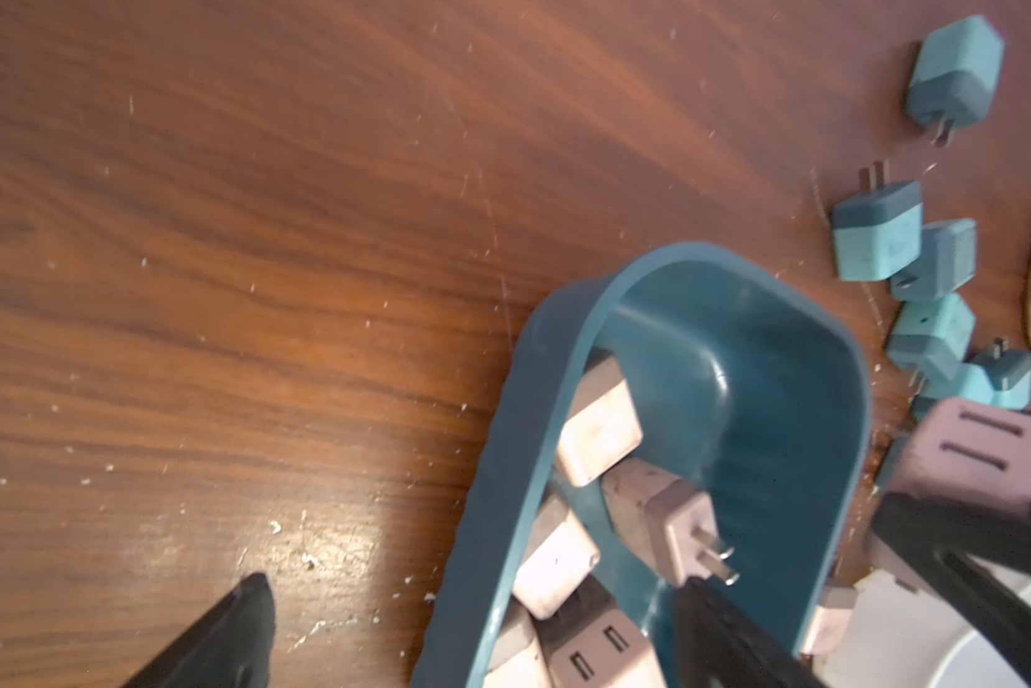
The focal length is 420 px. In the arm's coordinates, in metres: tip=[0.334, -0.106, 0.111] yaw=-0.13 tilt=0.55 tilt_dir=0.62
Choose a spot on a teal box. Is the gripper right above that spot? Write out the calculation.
Teal box: pixel (935, 325)
Spot straight below the gripper: (382, 433)
Error right in the image ≈ 0.357 m
Error up in the image ≈ 0.029 m
Image right, in the arm's axes = (cos(yaw), sin(yaw)) = (cos(-0.13), sin(-0.13)) = (0.992, -0.130)
Image up, in the arm's axes = (-sin(yaw), cos(yaw)) = (0.130, 0.992)
Move = error right * image right + error up * image up = 0.357 * (0.992, -0.130) + 0.029 * (0.130, 0.992) = (0.358, -0.018) m
Goal = tip + move = (0.334, -0.106) + (0.358, -0.018) = (0.692, -0.124) m
Distance to move = sqrt(0.358^2 + (-0.018)^2) = 0.358 m
Lined up (within 0.02 m)? 0.358 >= 0.02, so no
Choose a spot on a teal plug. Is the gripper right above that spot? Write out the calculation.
Teal plug: pixel (877, 218)
Spot straight below the gripper: (382, 433)
Error right in the image ≈ 0.270 m
Error up in the image ≈ 0.089 m
Image right, in the arm's axes = (cos(yaw), sin(yaw)) = (cos(-0.13), sin(-0.13)) = (0.992, -0.130)
Image up, in the arm's axes = (-sin(yaw), cos(yaw)) = (0.130, 0.992)
Move = error right * image right + error up * image up = 0.270 * (0.992, -0.130) + 0.089 * (0.130, 0.992) = (0.279, 0.053) m
Goal = tip + move = (0.334, -0.106) + (0.279, 0.053) = (0.613, -0.053) m
Distance to move = sqrt(0.279^2 + 0.053^2) = 0.284 m
Lined up (within 0.02 m)? 0.284 >= 0.02, so no
